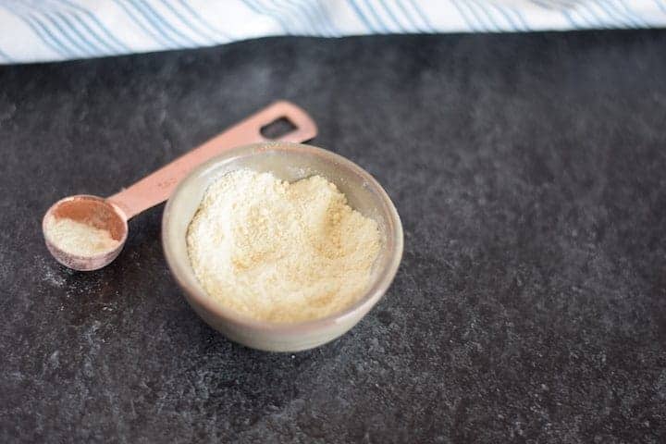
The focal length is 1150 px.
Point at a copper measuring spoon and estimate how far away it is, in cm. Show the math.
Position in the image: (162, 184)
Edge pixels: (47, 247), (299, 108)
Size in pixels = √((299 - 47)² + (247 - 108)²) = 288 px
Actual size ≈ 10.7 cm
Depth = focal length · actual size / size in pixels = 1150 · 10.7 / 288 = 42.7 cm
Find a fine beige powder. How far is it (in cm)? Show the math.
Position in the image: (281, 247)
Edge pixels: (189, 230), (372, 264)
Size in pixels = √((372 - 189)² + (264 - 230)²) = 186 px
Actual size ≈ 6.5 cm
Depth = focal length · actual size / size in pixels = 1150 · 6.5 / 186 = 40.2 cm
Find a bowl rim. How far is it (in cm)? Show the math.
Position in the image: (282, 326)
Edge pixels: (162, 239), (402, 250)
Size in pixels = √((402 - 162)² + (250 - 239)²) = 240 px
Actual size ≈ 7.9 cm
Depth = focal length · actual size / size in pixels = 1150 · 7.9 / 240 = 37.9 cm
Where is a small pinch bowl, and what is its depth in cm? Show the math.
Position in the image: (289, 171)
Edge pixels: (164, 251), (400, 230)
Size in pixels = √((400 - 164)² + (251 - 230)²) = 237 px
Actual size ≈ 8.1 cm
Depth = focal length · actual size / size in pixels = 1150 · 8.1 / 237 = 39.3 cm
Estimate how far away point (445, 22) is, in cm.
50.6
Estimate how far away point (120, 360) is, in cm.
39.8
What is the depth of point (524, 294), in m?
0.437
